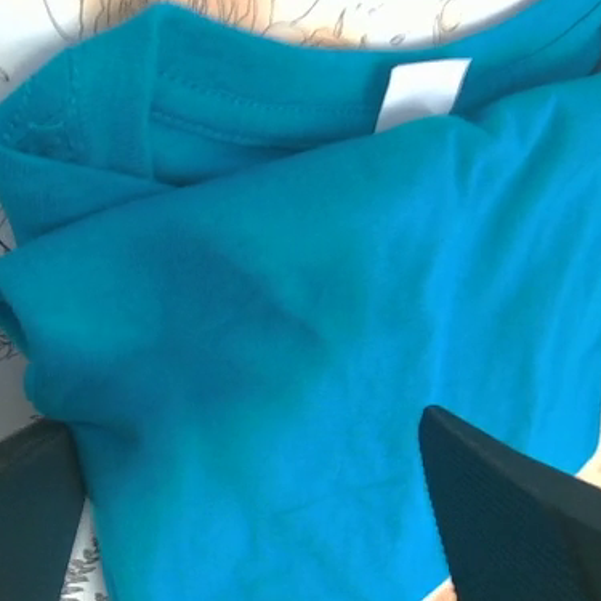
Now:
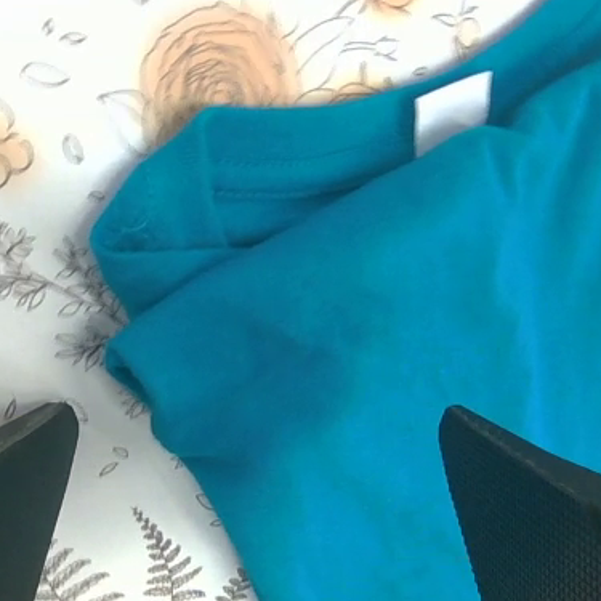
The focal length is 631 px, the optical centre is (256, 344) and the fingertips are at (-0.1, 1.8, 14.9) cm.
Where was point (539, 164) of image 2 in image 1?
[493, 171]
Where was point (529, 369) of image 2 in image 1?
[431, 380]
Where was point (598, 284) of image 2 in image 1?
[508, 309]
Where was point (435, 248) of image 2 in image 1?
[378, 235]
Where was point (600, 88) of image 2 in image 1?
[563, 110]
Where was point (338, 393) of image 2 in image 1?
[244, 373]
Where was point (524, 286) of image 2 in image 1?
[446, 295]
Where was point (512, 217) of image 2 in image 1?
[458, 219]
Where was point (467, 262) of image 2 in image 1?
[403, 257]
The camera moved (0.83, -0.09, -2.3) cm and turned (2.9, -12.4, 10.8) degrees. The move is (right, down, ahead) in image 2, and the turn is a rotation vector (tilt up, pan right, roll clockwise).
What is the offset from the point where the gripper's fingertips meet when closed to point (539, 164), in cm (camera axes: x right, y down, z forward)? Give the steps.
In image 1: (493, 171)
Lens distortion: small
Without the rotation = (493, 171) rotated by (-2.9, 12.4, -10.8) degrees = (620, 130)
Disparity in x = 620 - 539 = 81 px
Pixels from centre = 620 - 256 = 364 px
Depth = (focal length · move right - pixels from centre · move ahead) / disparity = (631 · 0.83 - 364 · (-2.3)) / 81 = (523.73 - (-837.2)) / 81 = 1360.93 / 81 = 16.8 cm
Right of the camera = (x - centre x) · depth / focal length = (539 - 256) · 16.8 / 631 = 7.5 cm
Down from the camera = (y - centre y) · depth / focal length = (164 - 344) · 16.8 / 631 = -4.8 cm
Offset = (right, down, depth) - fingertips = (7.5, -4.8, 16.8) - (-0.1, 1.8, 14.9) = (7.6, -6.6, 1.9) cm
Would the fingertips close on that exact spot? no
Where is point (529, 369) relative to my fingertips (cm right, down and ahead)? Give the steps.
In image 1: (431, 380)
Lens distortion: small
Without the rotation = (431, 380) rotated by (-2.9, 12.4, -10.8) degrees = (597, 366)
Disparity in x = 597 - 529 = 68 px
Pixels from centre = 597 - 256 = 341 px
Depth = (focal length · move right - pixels from centre · move ahead) / disparity = (631 · 0.83 - 341 · (-2.3)) / 68 = (523.73 - (-784.3)) / 68 = 1308.03 / 68 = 19.2 cm
Right of the camera = (x - centre x) · depth / focal length = (529 - 256) · 19.2 / 631 = 8.3 cm
Down from the camera = (y - centre y) · depth / focal length = (369 - 344) · 19.2 / 631 = 0.8 cm
Offset = (right, down, depth) - fingertips = (8.3, 0.8, 19.2) - (-0.1, 1.8, 14.9) = (8.4, -1.0, 4.3) cm
Would the fingertips close on that exact spot? no
